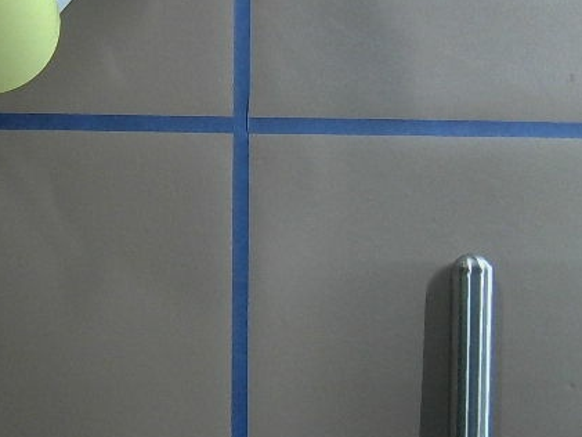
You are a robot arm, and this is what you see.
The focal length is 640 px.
<question>Depth to the spot at x=286, y=345, please.</question>
<answer>38.5 centimeters.</answer>
<question>Depth to the spot at x=284, y=172, please.</question>
<answer>39.1 centimeters.</answer>
<question>Depth to the spot at x=198, y=364, please.</question>
<answer>37.7 centimeters.</answer>
<question>Depth to the spot at x=411, y=147, please.</question>
<answer>40.3 centimeters.</answer>
<question>Depth to the spot at x=8, y=298, please.</question>
<answer>36.4 centimeters.</answer>
<question>Depth to the spot at x=58, y=147, please.</question>
<answer>37.4 centimeters.</answer>
<question>How long would a straight line from the spot at x=195, y=147 to the spot at x=198, y=364 be?</question>
<answer>13.0 centimeters.</answer>
